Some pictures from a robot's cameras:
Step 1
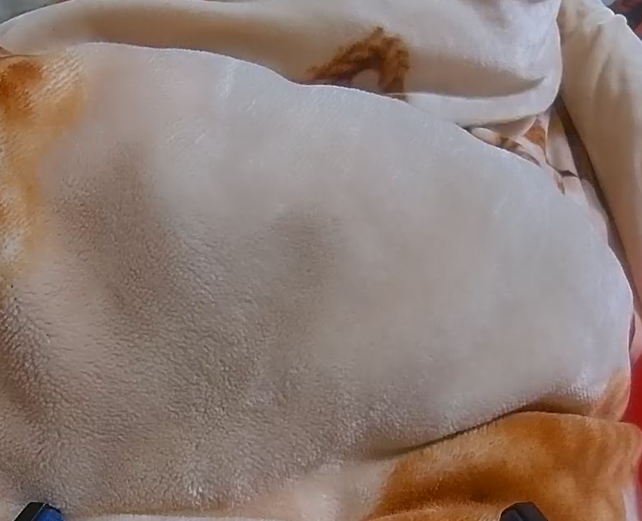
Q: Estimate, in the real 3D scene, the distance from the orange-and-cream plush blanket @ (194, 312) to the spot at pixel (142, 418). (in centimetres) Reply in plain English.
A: They're about 2.3cm apart.
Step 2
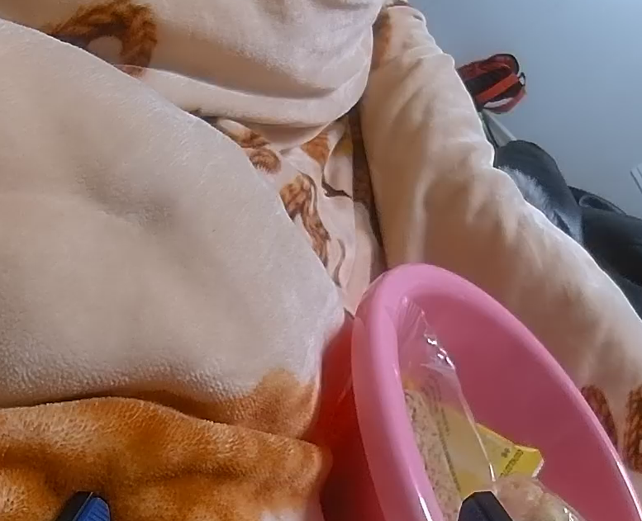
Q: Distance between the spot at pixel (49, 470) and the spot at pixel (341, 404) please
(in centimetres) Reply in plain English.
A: The distance is about 12.0cm.
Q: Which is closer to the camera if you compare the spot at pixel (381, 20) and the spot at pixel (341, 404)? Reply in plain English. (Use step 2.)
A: The spot at pixel (341, 404), by the look of it.
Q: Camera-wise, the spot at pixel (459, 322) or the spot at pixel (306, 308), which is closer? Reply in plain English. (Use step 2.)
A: Pretty sure it's the spot at pixel (306, 308).
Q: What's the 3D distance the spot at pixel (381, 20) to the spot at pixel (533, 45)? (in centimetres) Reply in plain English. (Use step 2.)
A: Estimated: 184.5cm.
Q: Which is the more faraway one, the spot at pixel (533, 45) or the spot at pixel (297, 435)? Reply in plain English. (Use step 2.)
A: It would be the spot at pixel (533, 45).
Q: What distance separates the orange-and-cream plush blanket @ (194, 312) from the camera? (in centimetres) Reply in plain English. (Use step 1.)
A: Approximately 9.3cm.
